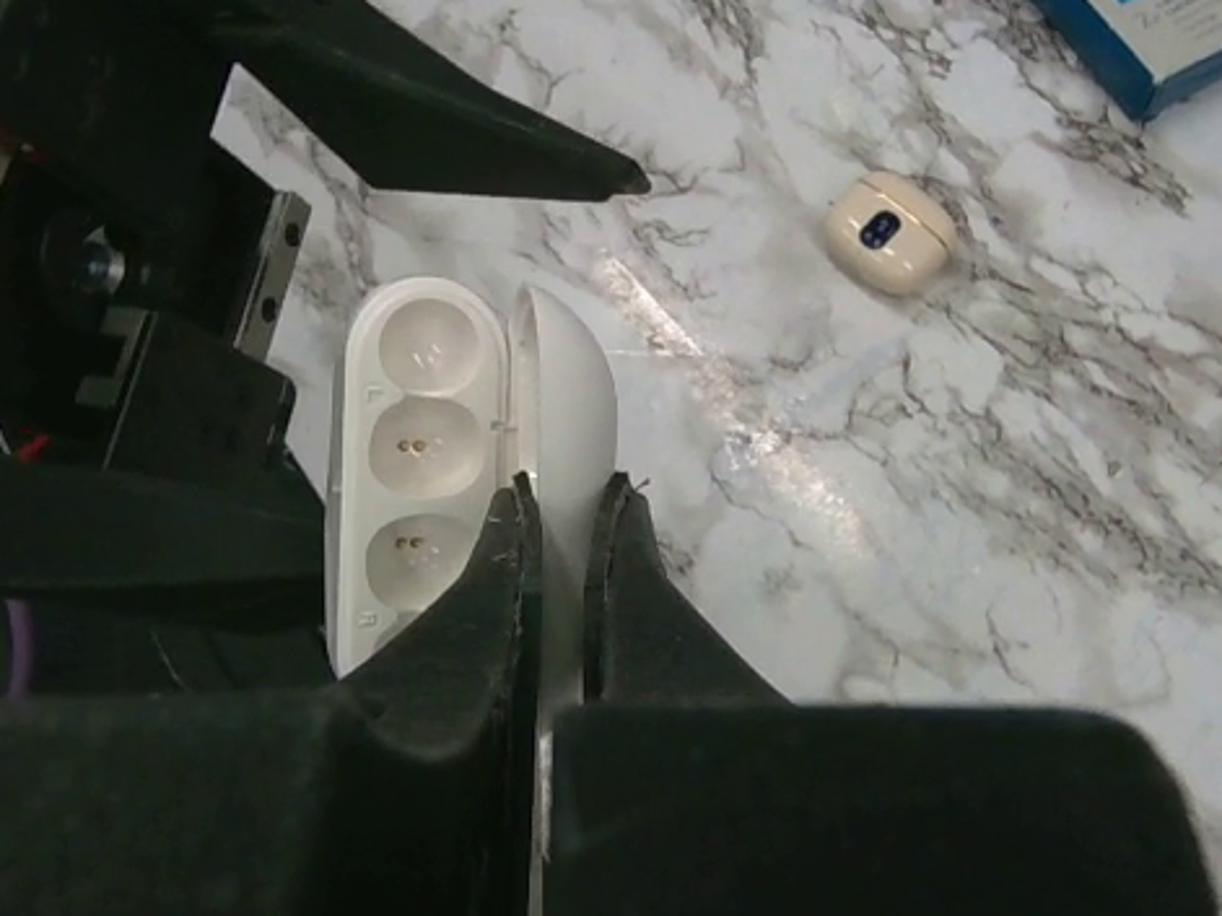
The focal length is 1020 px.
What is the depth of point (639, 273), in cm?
47.4
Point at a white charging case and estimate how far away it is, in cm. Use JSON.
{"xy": [455, 403], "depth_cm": 15.3}
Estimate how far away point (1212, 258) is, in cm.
42.6
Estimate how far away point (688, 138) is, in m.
0.492
